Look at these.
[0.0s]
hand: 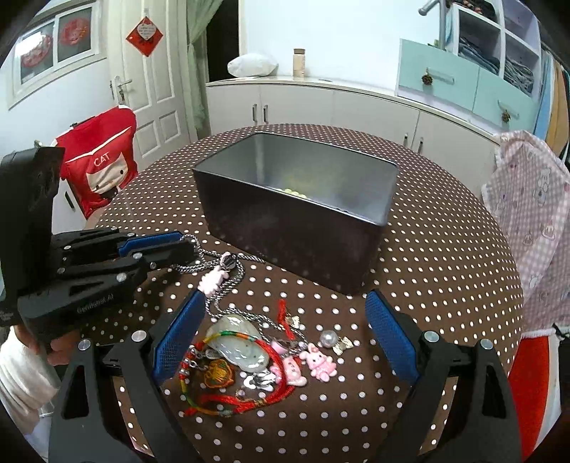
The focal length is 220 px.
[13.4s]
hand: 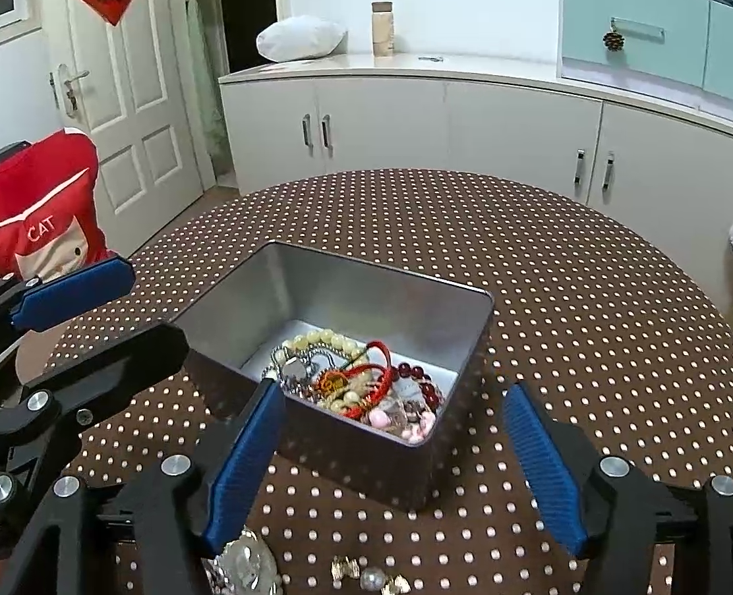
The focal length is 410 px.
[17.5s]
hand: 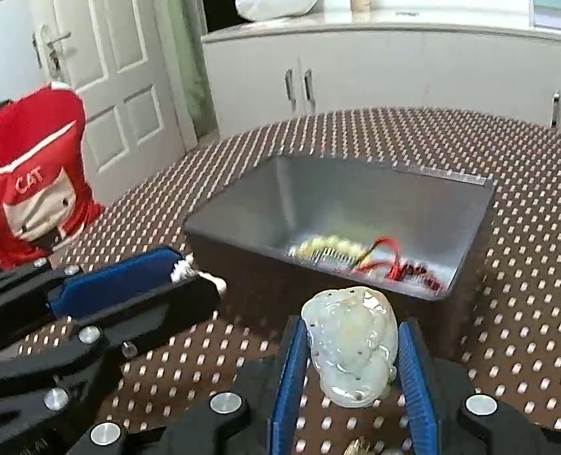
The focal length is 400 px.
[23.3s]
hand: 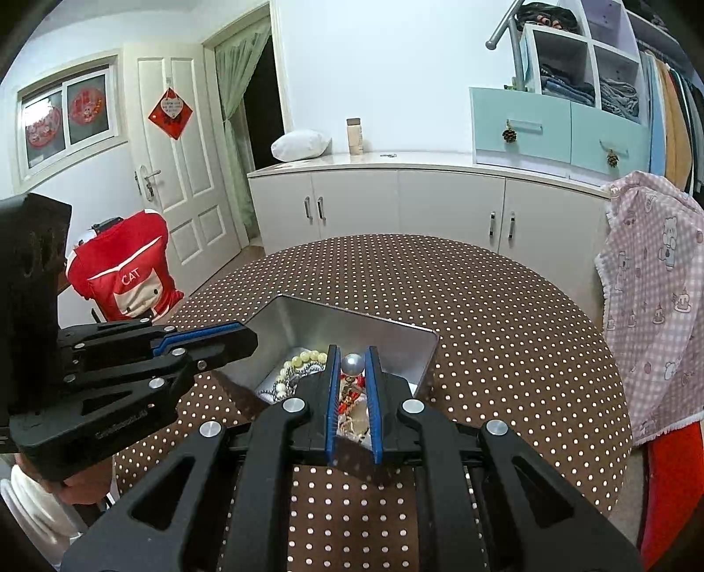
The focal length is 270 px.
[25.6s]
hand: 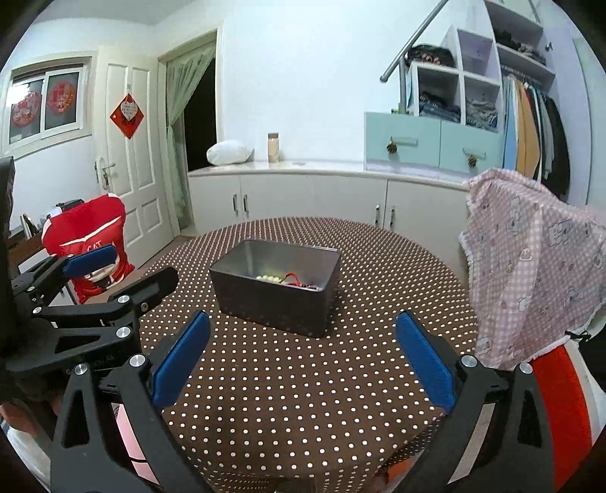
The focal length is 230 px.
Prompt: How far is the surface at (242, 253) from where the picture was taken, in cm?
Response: 33.4

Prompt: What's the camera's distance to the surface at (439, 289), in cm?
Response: 31.0

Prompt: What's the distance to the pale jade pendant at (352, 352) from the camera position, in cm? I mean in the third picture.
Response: 11.2

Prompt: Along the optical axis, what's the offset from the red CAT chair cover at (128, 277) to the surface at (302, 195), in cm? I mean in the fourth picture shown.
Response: 40.0

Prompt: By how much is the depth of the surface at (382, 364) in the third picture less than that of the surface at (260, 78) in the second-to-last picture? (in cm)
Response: 155.0

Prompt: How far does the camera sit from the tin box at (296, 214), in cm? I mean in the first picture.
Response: 12.6

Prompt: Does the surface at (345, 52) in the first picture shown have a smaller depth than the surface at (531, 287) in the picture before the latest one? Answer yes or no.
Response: no

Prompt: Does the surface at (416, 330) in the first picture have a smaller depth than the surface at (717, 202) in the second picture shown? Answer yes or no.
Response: yes

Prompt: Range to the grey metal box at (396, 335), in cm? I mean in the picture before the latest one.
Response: 19.1

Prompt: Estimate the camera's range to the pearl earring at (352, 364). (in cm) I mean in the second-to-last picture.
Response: 12.6

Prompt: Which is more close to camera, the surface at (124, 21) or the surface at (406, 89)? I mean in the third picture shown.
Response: surface at (406, 89)

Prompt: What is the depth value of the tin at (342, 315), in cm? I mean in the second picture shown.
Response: 25.5

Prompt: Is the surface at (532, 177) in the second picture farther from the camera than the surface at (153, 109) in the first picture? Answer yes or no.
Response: no

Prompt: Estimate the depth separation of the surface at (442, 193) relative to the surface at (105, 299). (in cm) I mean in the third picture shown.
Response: 5.7

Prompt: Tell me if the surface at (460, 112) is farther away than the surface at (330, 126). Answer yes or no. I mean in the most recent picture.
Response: no

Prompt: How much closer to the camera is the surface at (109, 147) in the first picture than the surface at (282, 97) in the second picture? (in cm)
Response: 42.5

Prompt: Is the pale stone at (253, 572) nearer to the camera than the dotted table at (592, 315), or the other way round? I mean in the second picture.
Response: pale stone

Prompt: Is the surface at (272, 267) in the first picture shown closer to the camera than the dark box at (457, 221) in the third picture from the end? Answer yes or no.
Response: yes

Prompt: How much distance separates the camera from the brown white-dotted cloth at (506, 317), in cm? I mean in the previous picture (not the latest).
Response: 26.6

